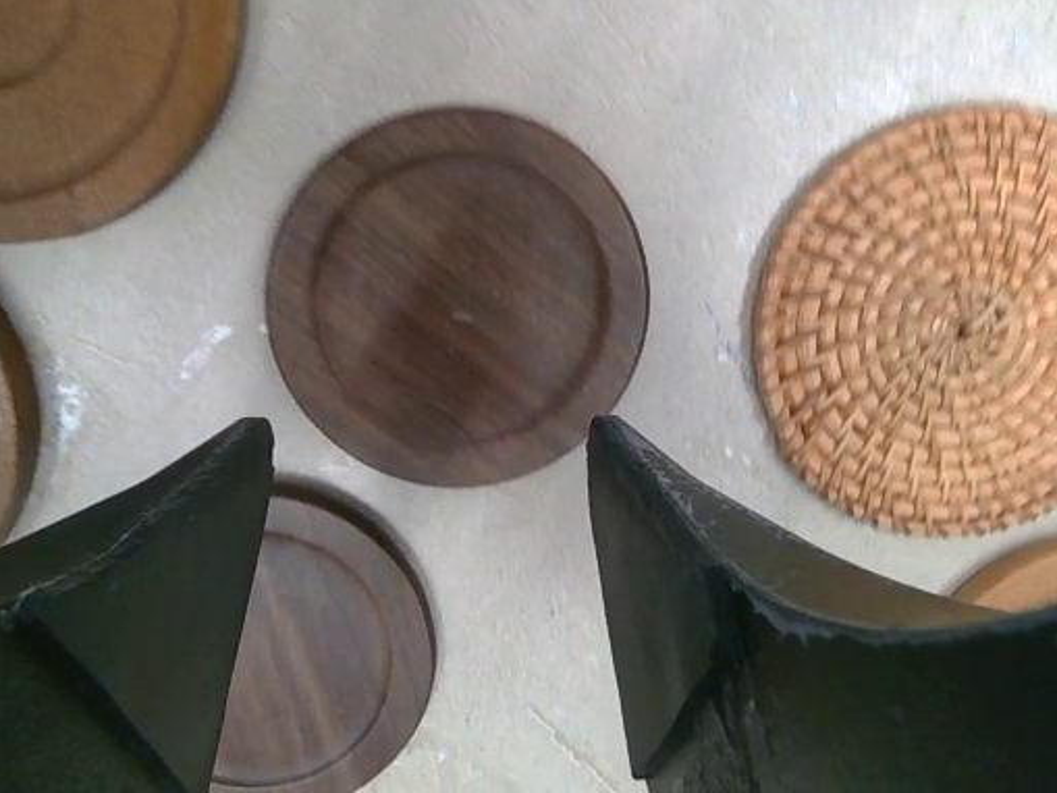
width of the dark brown ringed wooden coaster near (459,272)?
1. 32 millimetres
2. 88 millimetres
3. 145 millimetres
4. 53 millimetres
Answer: 2. 88 millimetres
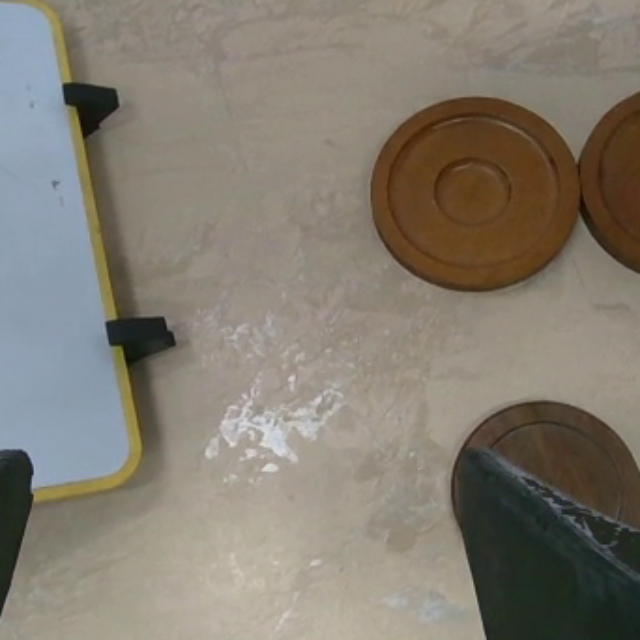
width of the coaster near (474,178)?
1. 107 millimetres
2. 195 millimetres
Answer: 1. 107 millimetres
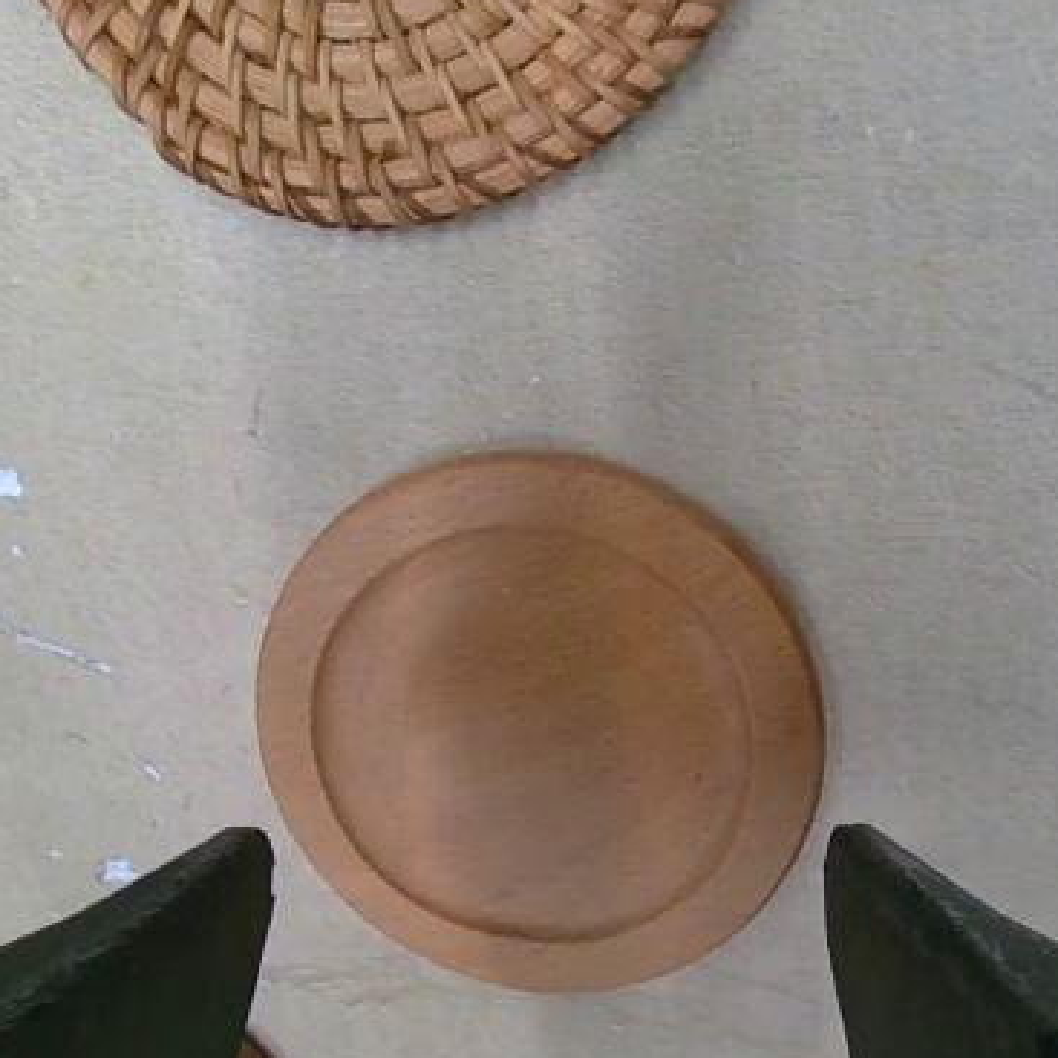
width of the tan coaster near (540,693)?
1. 42 millimetres
2. 88 millimetres
Answer: 2. 88 millimetres
